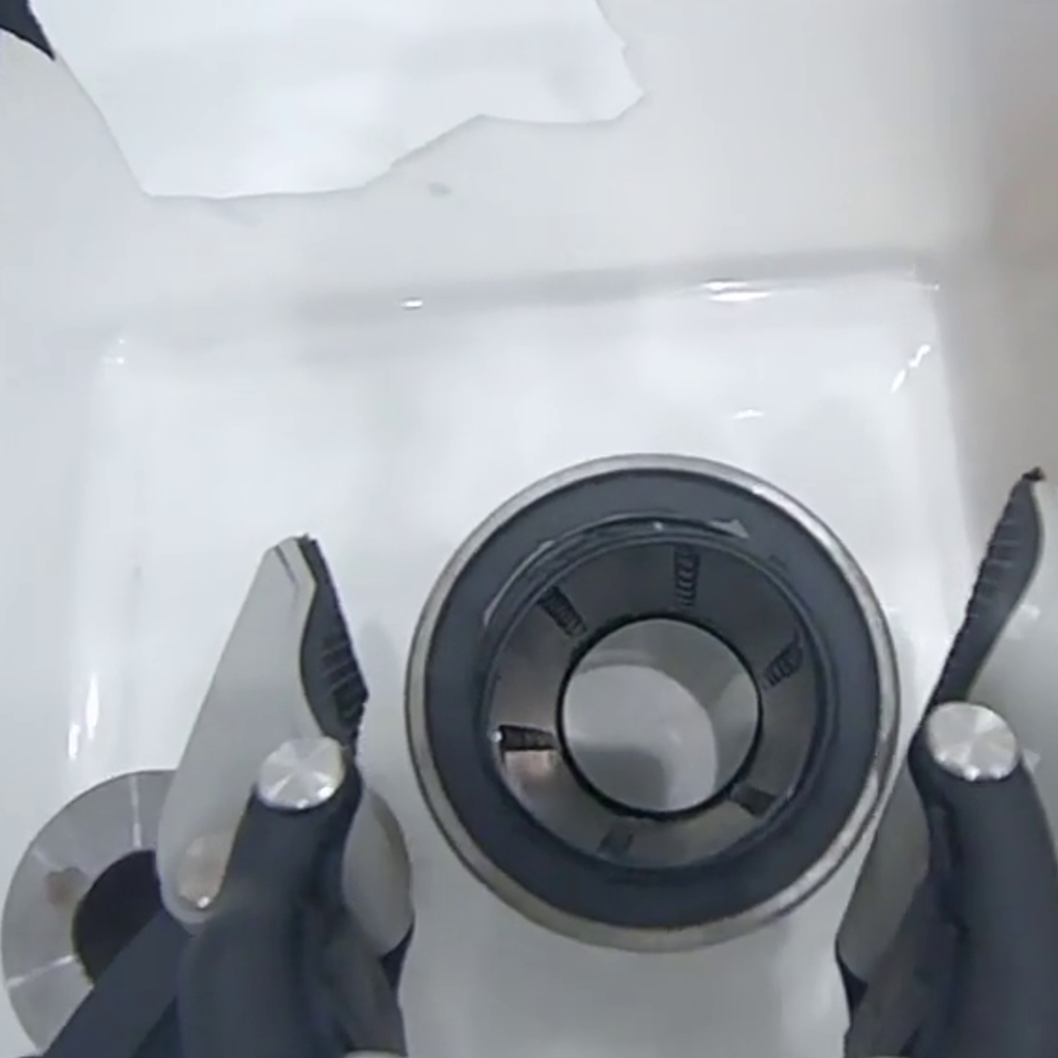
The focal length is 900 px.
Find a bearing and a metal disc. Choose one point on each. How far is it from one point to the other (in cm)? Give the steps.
Bearing: at (472, 726), depth ≈ 9.3 cm
Metal disc: at (59, 899), depth ≈ 10.7 cm
Offset across the image ≈ 5.9 cm
Depth offset = 10.7 - 9.3 = 1.4 cm
Distance = √(offset across the image² + depth offset²) = √(5.9² + 1.4²) = 6.1 cm
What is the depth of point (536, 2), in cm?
11.4
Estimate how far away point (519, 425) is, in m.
0.176
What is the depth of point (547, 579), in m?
0.100
